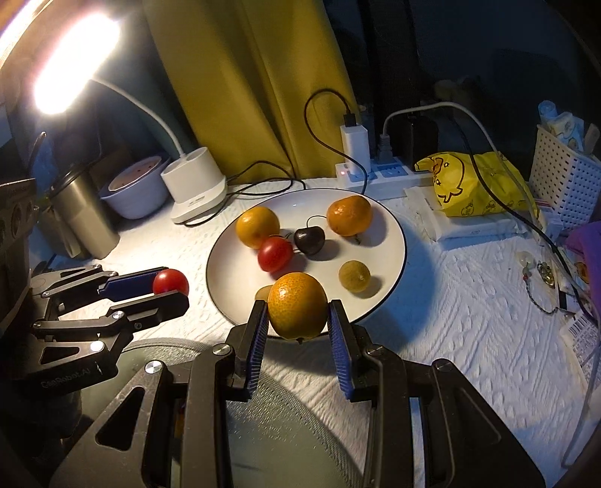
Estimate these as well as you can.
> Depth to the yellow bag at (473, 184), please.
Approx. 16.3 cm
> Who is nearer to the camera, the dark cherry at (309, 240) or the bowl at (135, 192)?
The dark cherry
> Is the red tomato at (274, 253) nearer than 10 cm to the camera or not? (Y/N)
N
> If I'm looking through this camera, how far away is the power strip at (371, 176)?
Approx. 26.5 cm
